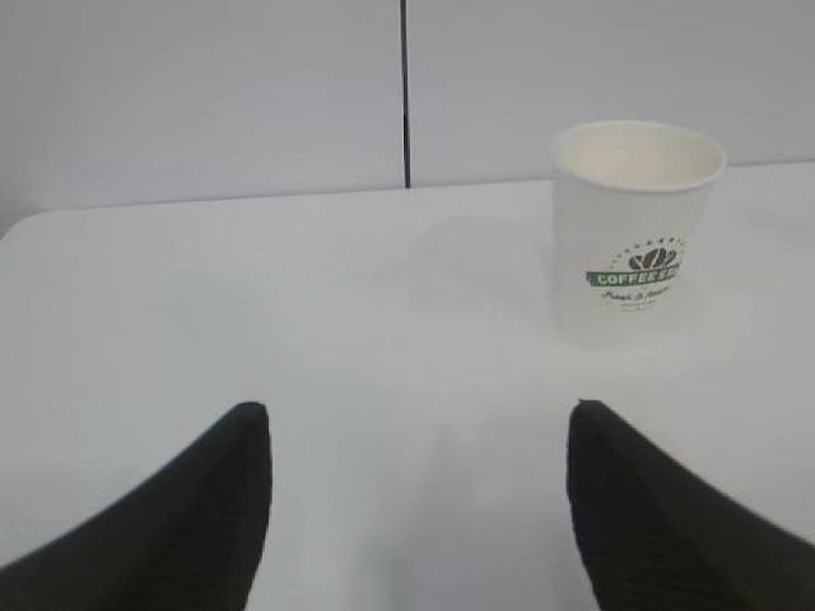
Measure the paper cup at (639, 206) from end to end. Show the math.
Physical span ≈ 10.7 cm
Edge pixels: (639, 121), (639, 311)
Span in pixels = 311 − 121 = 190 px
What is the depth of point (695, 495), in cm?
8.2
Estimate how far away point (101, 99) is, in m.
0.491
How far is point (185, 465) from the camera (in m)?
0.090
